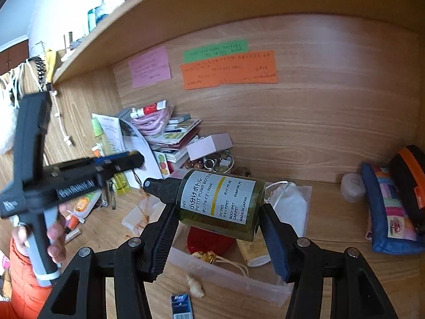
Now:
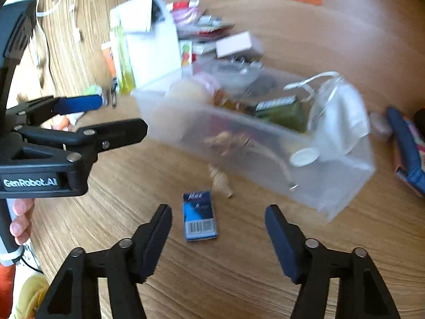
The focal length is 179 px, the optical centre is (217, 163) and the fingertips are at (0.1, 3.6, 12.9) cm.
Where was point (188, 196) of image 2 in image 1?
[174, 297]
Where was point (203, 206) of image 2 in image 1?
[183, 304]
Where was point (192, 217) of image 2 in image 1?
[177, 311]
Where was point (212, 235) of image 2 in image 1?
out of view
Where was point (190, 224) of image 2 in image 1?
[176, 315]
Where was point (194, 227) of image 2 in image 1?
[179, 317]
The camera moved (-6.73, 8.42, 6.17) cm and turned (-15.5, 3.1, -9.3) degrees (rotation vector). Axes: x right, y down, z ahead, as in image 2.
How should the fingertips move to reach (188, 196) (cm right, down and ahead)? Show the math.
Same point in image 1: (174, 297)
Lens distortion: too large to triangulate
Depth by eye ≈ 16.3 cm
Right of the camera = (x - centre x) · depth / focal length = (188 - 217) · 16.3 / 179 = -2.6 cm
Down from the camera = (y - centre y) · depth / focal length = (196 - 163) · 16.3 / 179 = 3.0 cm
Offset = (right, down, depth) - fingertips = (-2.6, 3.0, 16.3) - (0.1, 3.6, 12.9) = (-2.7, -0.6, 3.4) cm
If I closed now, would that point be between the fingertips? no
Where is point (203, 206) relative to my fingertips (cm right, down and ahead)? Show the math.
Same point in image 1: (183, 304)
Lens distortion: too large to triangulate
Depth by eye ≈ 15.5 cm
Right of the camera = (x - centre x) · depth / focal length = (203 - 217) · 15.5 / 179 = -1.2 cm
Down from the camera = (y - centre y) · depth / focal length = (206 - 163) · 15.5 / 179 = 3.7 cm
Offset = (right, down, depth) - fingertips = (-1.2, 3.7, 15.5) - (0.1, 3.6, 12.9) = (-1.3, 0.1, 2.6) cm
If I closed now, would that point be between the fingertips? no
